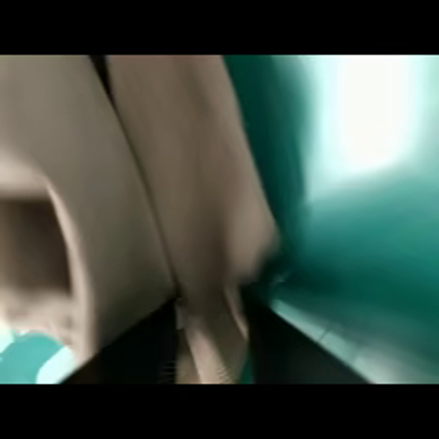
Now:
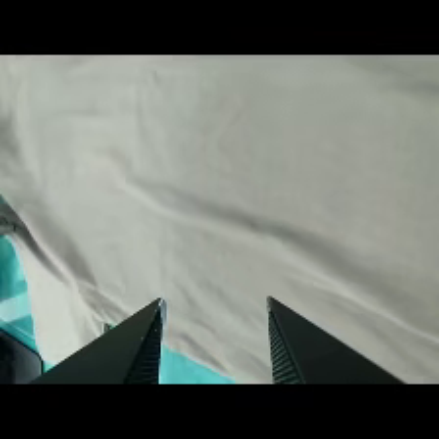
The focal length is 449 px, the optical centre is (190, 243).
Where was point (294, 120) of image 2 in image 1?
out of view
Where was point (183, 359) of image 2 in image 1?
out of view
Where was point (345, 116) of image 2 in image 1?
out of view
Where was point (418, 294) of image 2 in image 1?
out of view
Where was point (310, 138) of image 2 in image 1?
out of view
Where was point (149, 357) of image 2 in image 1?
on the gripper
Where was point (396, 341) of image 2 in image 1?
out of view
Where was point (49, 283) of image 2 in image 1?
out of view
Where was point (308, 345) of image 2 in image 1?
on the gripper
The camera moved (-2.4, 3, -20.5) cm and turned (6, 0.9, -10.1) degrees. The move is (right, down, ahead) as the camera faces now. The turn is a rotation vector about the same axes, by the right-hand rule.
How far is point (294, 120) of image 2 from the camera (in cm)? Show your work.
Same point in image 1: out of view, so can't triangulate
Depth ≈ 31.4 cm
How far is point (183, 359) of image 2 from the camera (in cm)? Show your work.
Same point in image 1: out of view, so can't triangulate
Depth ≈ 45.5 cm
